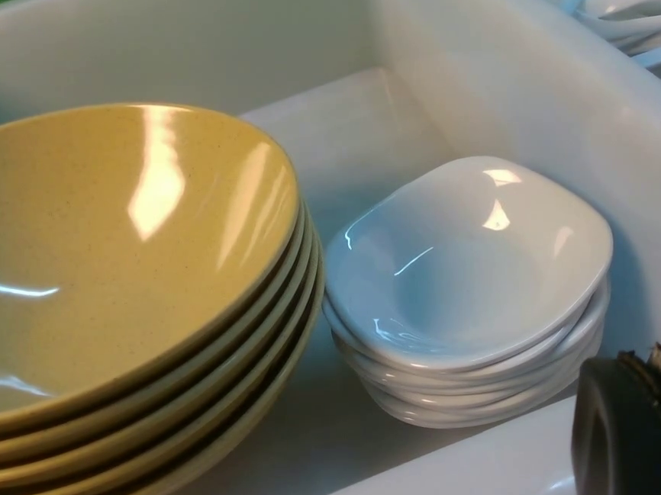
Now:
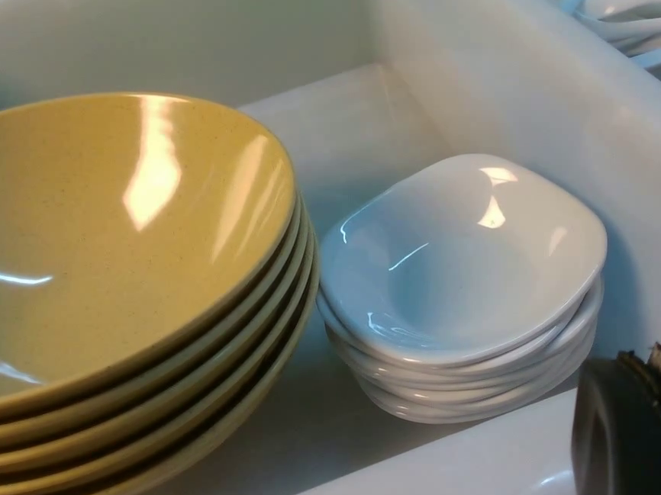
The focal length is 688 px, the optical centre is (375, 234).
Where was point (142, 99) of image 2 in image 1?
[145, 109]
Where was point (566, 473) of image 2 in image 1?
[571, 477]
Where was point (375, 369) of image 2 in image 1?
[383, 375]
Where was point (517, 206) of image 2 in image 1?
[521, 208]
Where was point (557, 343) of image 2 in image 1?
[565, 345]
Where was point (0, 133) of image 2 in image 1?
[4, 146]
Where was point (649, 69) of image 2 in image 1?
[650, 67]
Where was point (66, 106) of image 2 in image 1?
[69, 118]
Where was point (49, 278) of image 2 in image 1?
[55, 289]
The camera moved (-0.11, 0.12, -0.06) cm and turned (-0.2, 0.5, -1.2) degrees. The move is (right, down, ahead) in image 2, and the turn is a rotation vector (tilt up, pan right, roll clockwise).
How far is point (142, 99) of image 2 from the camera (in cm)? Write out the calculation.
Same point in image 1: (145, 109)
Lens distortion: small
Without the rotation = (145, 109) rotated by (0.2, -0.5, 1.2) degrees = (141, 101)
Shift in y = 101 − 99 = 2 px, too small to triangulate
Depth by eye ≈ 35.4 cm
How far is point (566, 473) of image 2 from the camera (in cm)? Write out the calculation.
Same point in image 1: (571, 477)
Lens distortion: small
Without the rotation = (571, 477) rotated by (0.2, -0.5, 1.2) degrees = (559, 478)
Shift in x = 559 − 566 = -7 px, too small to triangulate
Depth by eye ≈ 16.4 cm
